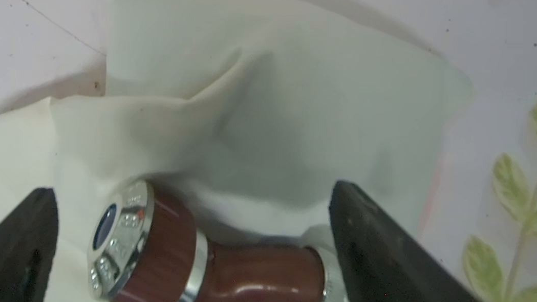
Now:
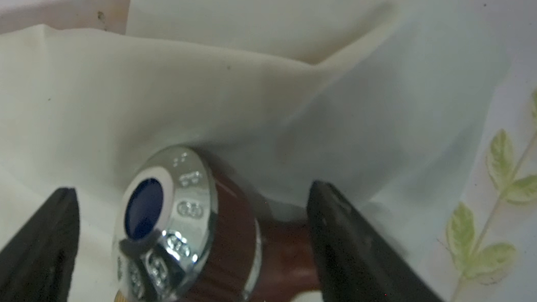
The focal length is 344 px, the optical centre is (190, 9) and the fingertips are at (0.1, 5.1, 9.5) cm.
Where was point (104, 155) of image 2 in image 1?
[90, 190]
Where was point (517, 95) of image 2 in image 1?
[512, 116]
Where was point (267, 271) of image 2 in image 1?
[209, 284]
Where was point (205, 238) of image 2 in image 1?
[137, 243]
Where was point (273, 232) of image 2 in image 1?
[219, 253]
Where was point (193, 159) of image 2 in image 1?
[141, 187]
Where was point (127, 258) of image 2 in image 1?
[89, 264]
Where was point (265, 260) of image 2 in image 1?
[208, 274]
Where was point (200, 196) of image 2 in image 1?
[138, 212]
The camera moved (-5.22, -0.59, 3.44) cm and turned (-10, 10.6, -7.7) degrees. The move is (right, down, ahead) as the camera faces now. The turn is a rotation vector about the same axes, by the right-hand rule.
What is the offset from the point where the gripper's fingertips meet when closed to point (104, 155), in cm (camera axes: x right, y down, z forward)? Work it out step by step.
Same point in image 1: (90, 190)
Lens distortion: small
With the camera's turn undone = (90, 190) rotated by (10, -10.6, 7.7) degrees = (6, 111)
Disparity in x = 6 - 104 = -98 px
Pixels from centre = 6 - 190 = -184 px
Depth = (focal length * move right - pixels from centre * move ahead) / disparity = (344 * (-5.22) - (-184) * 3.44) / (-98) = (-1795.68 - (-632.96)) / (-98) = -1162.72 / (-98) = 11.9 cm
Right of the camera ≈ -3.0 cm
Down from the camera ≈ 4.7 cm
From the fingertips = (right, down, depth) - fingertips = (-3.0, 4.7, 11.9) - (0.1, 5.1, 9.5) = (-3.1, -0.4, 2.4) cm
If I closed now, would that point be between the fingertips? no
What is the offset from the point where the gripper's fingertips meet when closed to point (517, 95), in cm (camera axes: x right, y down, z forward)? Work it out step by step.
Same point in image 1: (512, 116)
Lens distortion: small
With the camera's turn undone = (512, 116) rotated by (10, -10.6, 7.7) degrees = (389, 74)
Disparity in x = 389 - 517 = -128 px
Pixels from centre = 389 - 190 = 199 px
Depth = (focal length * move right - pixels from centre * move ahead) / disparity = (344 * (-5.22) - 199 * 3.44) / (-128) = (-1795.68 - 684.56) / (-128) = -2480.24 / (-128) = 19.4 cm
Right of the camera ≈ 18.5 cm
Down from the camera ≈ 4.5 cm
From the fingertips = (right, down, depth) - fingertips = (18.5, 4.5, 19.4) - (0.1, 5.1, 9.5) = (18.4, -0.6, 9.9) cm
If I closed now, would that point be between the fingertips? no
